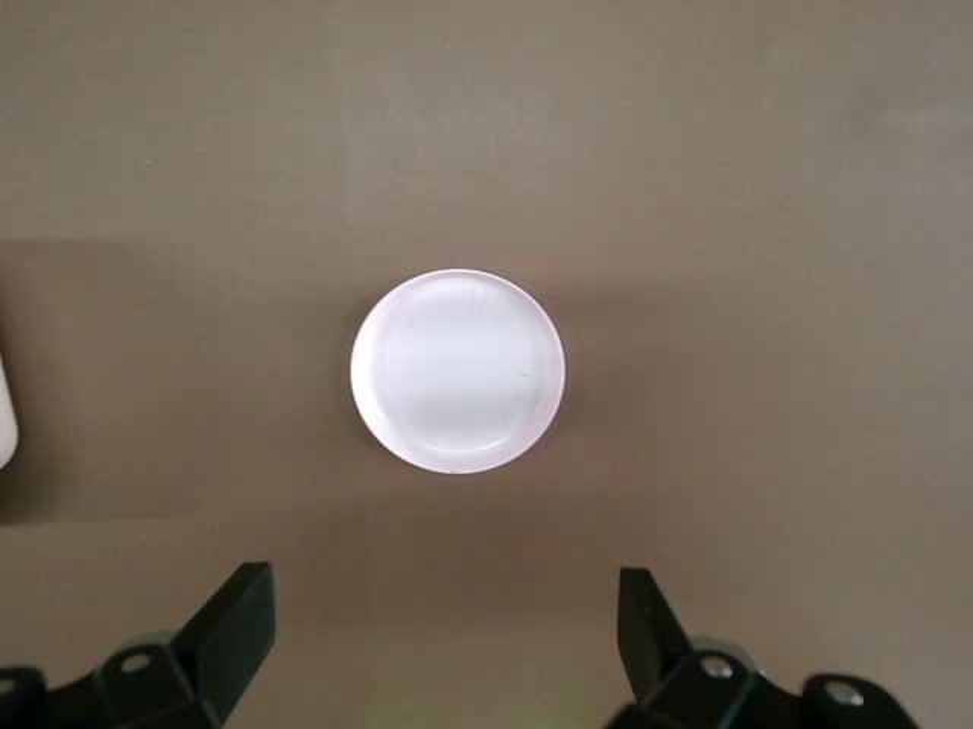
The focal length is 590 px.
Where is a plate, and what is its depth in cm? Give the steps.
Pixel: (458, 356)
Opposite edges: (351, 371), (564, 371)
Apparent size = 564 − 351 = 213 px
Physical size ≈ 18.7 cm
Depth = focal length × physical size / apparent size = 590 × 18.7 / 213 = 51.8 cm
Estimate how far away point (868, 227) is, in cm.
51.5
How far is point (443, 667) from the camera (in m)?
0.61
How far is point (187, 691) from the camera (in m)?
0.10
